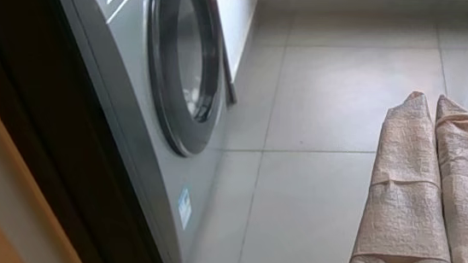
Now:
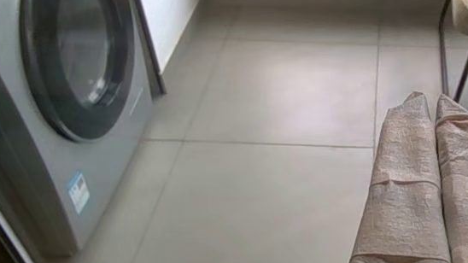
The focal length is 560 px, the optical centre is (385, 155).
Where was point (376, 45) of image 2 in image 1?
[438, 48]
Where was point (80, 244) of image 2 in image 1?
[183, 260]
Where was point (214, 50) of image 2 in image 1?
[277, 57]
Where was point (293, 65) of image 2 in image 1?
[359, 70]
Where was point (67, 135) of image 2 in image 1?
[179, 150]
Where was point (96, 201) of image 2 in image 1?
[194, 216]
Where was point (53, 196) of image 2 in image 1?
[168, 213]
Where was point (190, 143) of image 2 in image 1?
[270, 152]
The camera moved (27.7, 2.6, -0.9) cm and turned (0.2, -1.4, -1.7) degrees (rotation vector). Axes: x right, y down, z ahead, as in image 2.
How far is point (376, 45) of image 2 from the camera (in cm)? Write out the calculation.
Same point in image 1: (438, 48)
Lens distortion: small
With the camera's turn undone = (438, 48) rotated by (-0.2, 1.4, 1.7) degrees = (455, 52)
Shift in x = 455 - 376 = 79 px
Pixels from centre = 455 - 385 = 70 px
Depth = (focal length * move right - pixels from centre * move ahead) / shift = (560 * 27.7 - 70 * (-0.9)) / 79 = (15512 - (-63)) / 79 = 15575 / 79 = 197.2 cm
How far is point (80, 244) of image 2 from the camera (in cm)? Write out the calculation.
Same point in image 1: (183, 260)
Lens distortion: small
With the camera's turn undone = (183, 260) rotated by (-0.2, 1.4, 1.7) degrees = (195, 255)
Shift in x = 195 - 80 = 115 px
Pixels from centre = 195 - 385 = -190 px
Depth = (focal length * move right - pixels from centre * move ahead) / shift = (560 * 27.7 - (-190) * (-0.9)) / 115 = (15512 - 171) / 115 = 15341 / 115 = 133.4 cm
